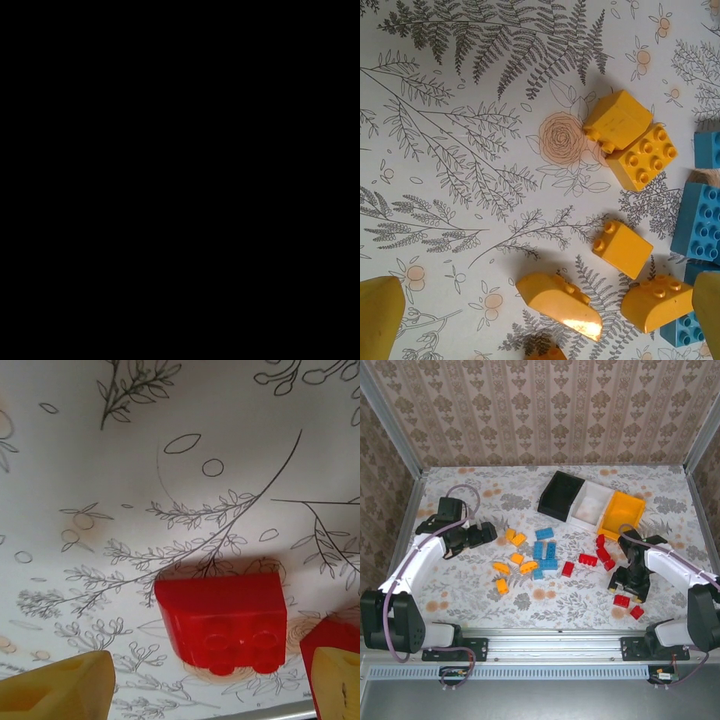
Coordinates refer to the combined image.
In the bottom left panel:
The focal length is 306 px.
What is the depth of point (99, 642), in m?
0.14
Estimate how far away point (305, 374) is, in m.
0.07
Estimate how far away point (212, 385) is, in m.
0.08
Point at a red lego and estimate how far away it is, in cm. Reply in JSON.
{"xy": [223, 617], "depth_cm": 10.1}
